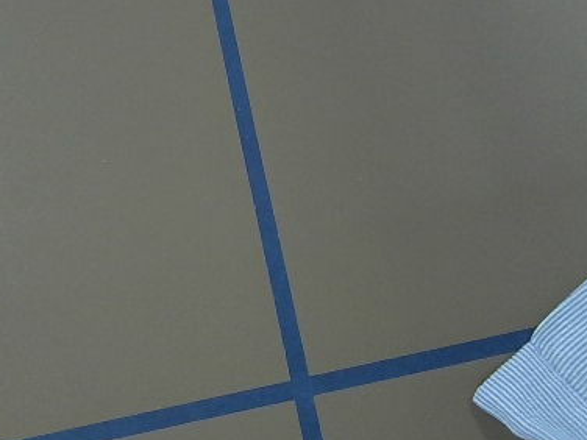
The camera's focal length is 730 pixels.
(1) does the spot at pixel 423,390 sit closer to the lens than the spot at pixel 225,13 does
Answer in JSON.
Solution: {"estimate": true}
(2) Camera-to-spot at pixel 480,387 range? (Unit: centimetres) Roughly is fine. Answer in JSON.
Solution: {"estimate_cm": 37}
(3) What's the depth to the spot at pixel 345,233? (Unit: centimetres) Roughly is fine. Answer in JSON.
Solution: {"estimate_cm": 40}
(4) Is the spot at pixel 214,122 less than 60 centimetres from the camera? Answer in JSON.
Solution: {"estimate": true}
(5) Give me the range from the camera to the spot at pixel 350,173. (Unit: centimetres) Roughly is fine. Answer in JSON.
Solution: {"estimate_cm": 41}
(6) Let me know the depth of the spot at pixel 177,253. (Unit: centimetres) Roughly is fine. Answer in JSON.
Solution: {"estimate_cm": 40}
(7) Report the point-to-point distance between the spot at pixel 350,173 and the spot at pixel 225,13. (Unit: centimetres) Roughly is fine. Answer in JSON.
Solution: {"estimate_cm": 13}
